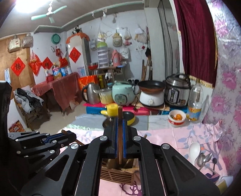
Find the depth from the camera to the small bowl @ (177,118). 50 centimeters
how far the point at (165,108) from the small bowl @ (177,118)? 24 centimeters
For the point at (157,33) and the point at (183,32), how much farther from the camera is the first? 100 centimeters
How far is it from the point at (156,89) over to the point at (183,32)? 66 centimeters
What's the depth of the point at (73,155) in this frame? 5 centimeters
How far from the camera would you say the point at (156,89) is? 68 centimeters
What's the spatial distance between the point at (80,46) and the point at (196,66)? 237 centimeters
